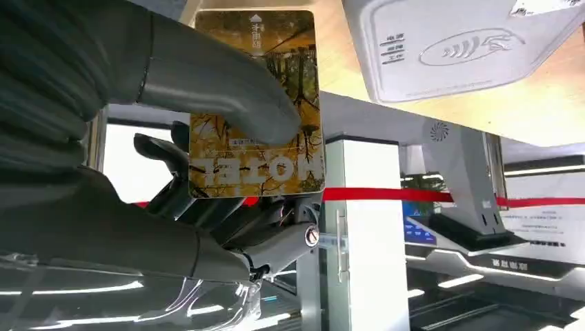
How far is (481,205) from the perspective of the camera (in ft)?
4.24

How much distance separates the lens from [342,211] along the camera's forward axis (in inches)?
137.67
